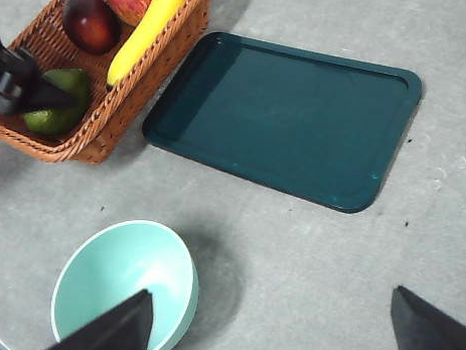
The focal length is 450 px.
the dark green tray seen at column 284, row 119 left-right relation to gripper:
right
TCP to the dark green tray seen at column 284, row 119 along tool axis:
36 cm
